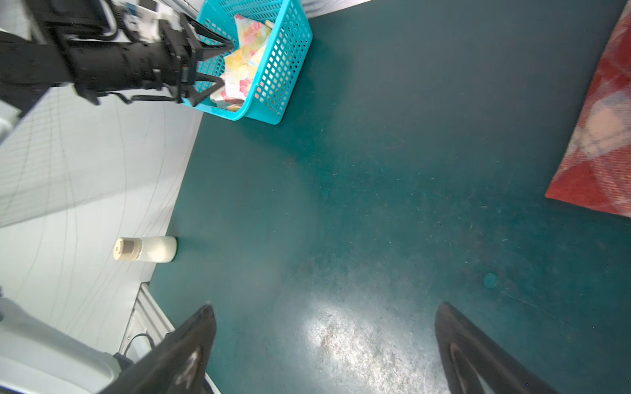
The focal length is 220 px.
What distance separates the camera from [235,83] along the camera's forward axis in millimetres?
448

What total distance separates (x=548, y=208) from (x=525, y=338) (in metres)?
0.122

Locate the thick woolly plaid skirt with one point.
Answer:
(600, 136)

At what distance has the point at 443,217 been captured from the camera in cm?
27.3

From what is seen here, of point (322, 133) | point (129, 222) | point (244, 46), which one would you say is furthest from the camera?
point (129, 222)

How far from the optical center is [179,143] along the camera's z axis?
2.137 feet

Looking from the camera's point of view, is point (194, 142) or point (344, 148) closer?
point (344, 148)

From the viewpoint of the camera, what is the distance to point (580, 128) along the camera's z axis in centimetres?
21.4

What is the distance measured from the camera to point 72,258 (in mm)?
536

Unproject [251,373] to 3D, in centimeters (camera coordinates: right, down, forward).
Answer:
(-12.1, 29.0, 37.6)

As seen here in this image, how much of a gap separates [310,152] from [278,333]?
0.968 feet

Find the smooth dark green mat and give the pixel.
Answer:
(341, 187)

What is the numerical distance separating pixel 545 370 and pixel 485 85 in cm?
29.1

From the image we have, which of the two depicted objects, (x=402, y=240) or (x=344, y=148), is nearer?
(x=402, y=240)

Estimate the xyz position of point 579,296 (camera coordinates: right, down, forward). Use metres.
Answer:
(0.235, 0.091, 0.201)

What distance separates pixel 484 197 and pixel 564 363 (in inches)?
6.04

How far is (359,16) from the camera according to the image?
418 millimetres

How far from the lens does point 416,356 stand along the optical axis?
25.8 cm

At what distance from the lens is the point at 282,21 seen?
36.1 cm
